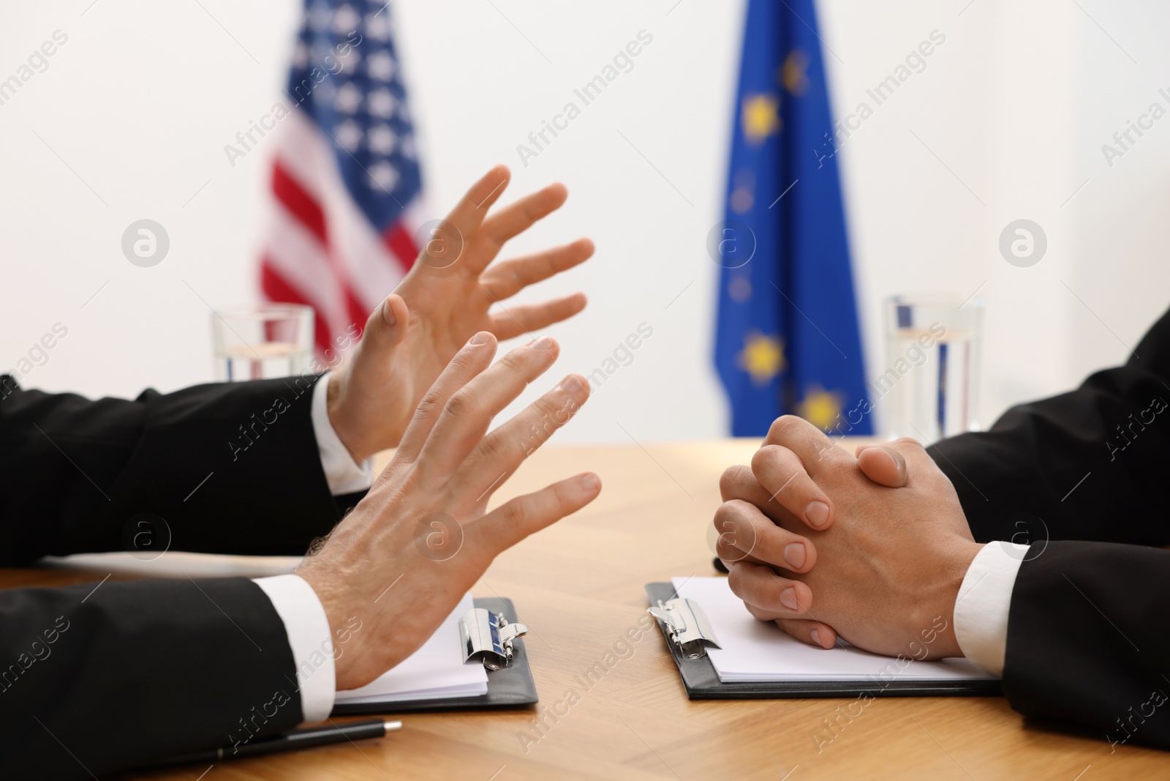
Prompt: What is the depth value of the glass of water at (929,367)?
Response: 1132 mm

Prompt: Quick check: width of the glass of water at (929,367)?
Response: 68 mm

